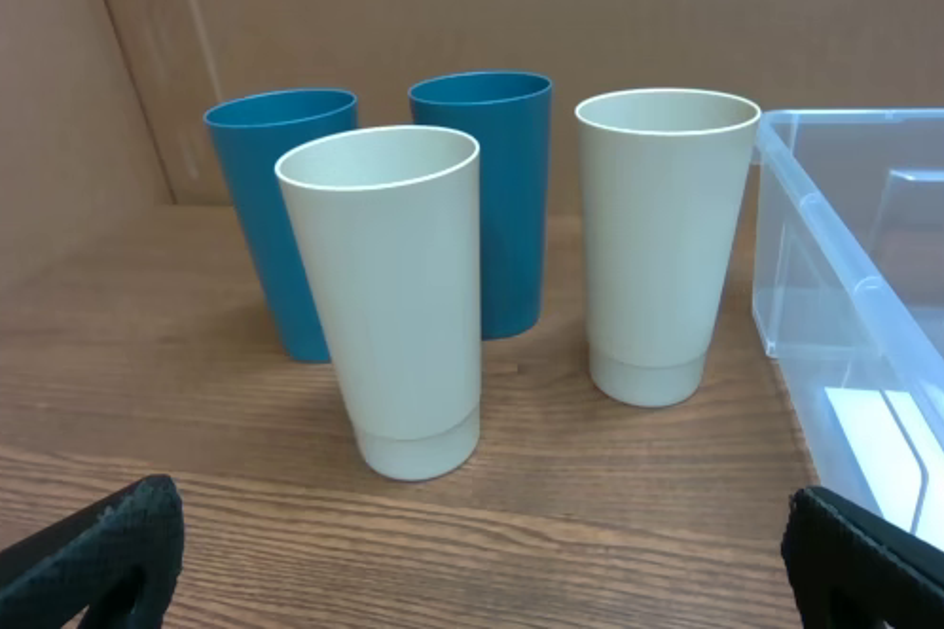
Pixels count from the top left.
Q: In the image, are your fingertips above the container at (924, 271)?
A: no
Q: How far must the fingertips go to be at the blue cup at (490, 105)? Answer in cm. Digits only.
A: 28.6
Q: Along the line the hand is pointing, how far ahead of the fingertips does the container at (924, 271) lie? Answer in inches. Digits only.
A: 11.5
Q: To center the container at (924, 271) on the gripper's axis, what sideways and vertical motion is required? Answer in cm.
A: right by 28.2 and down by 9.1
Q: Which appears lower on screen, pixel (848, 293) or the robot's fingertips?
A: the robot's fingertips
